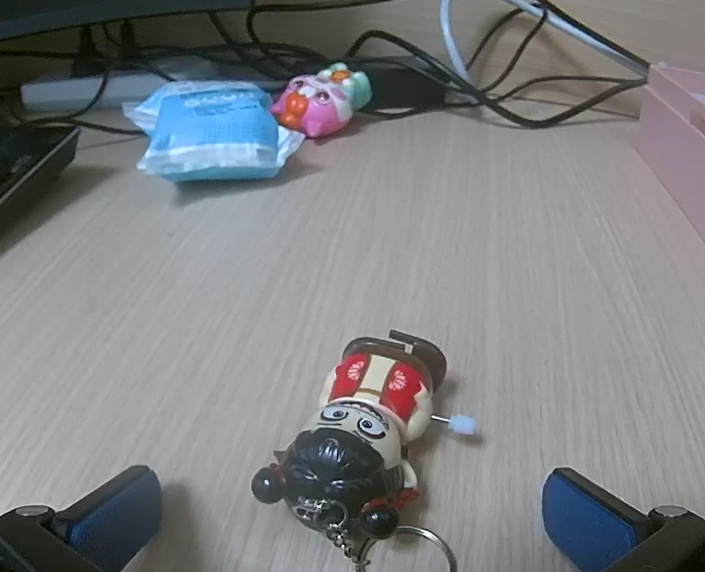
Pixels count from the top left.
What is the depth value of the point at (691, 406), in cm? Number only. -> 18.4
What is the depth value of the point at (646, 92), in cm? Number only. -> 37.6
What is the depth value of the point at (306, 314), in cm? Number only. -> 23.0
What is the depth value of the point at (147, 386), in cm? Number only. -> 19.5
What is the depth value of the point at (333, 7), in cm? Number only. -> 43.0
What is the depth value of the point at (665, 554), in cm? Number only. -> 7.7
